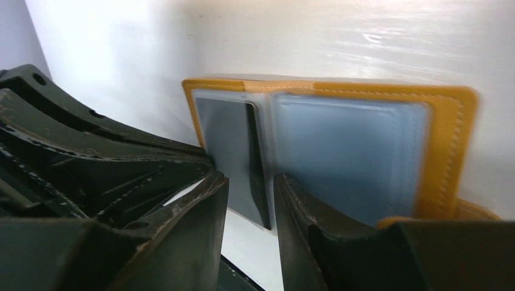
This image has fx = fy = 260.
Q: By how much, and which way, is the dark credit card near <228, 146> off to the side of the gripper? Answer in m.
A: Probably 0.016 meters left.
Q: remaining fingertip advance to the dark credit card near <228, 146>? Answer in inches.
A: Close to 1.1 inches.
